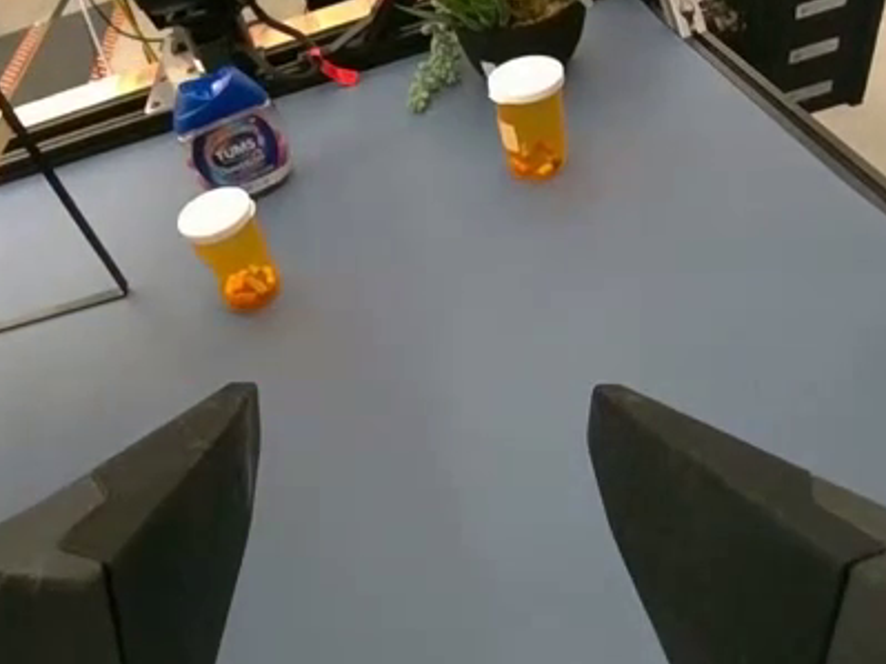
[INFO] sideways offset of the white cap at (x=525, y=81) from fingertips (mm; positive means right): 88
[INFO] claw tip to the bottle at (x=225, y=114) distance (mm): 428
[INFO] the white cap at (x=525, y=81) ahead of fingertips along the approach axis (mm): 357
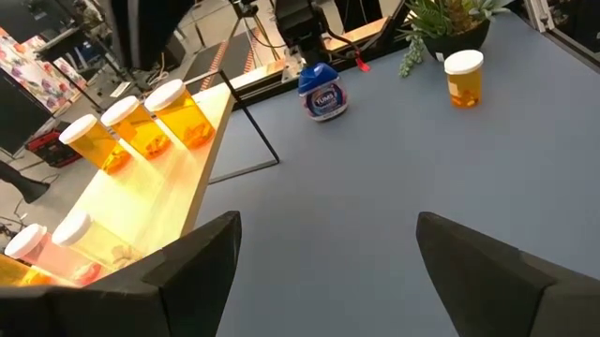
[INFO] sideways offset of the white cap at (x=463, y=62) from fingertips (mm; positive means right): 197
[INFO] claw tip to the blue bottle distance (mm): 412
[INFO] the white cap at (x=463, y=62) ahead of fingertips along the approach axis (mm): 320
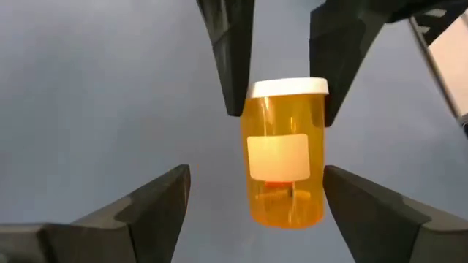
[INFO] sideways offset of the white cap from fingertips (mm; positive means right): 14
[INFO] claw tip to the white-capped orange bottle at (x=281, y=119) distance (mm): 28
